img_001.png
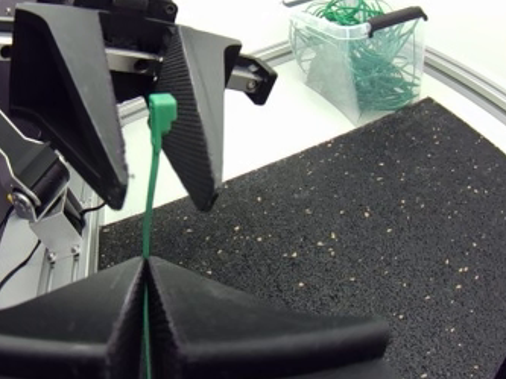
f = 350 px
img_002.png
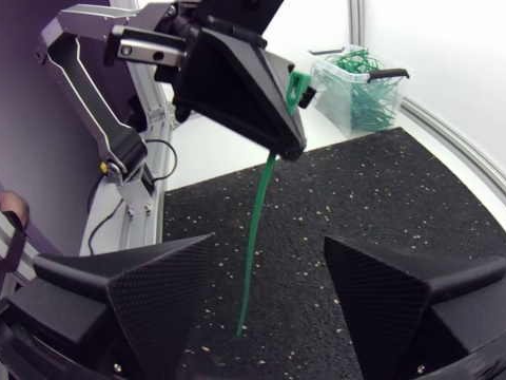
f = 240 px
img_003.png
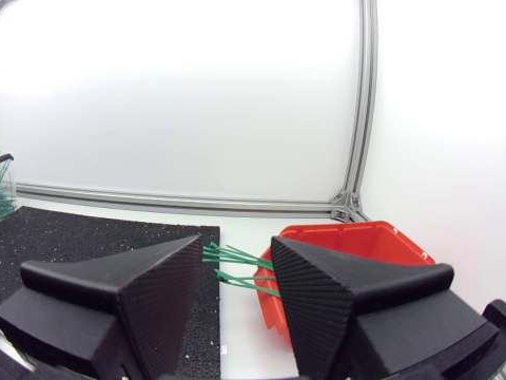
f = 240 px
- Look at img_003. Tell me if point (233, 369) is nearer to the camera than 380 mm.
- Yes.
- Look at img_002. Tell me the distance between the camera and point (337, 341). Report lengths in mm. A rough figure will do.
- Approx. 239 mm.
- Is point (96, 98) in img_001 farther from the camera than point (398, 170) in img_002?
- No.
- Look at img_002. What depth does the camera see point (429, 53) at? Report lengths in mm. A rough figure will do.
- Approx. 425 mm.
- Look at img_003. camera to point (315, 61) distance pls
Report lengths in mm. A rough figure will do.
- Approx. 556 mm.
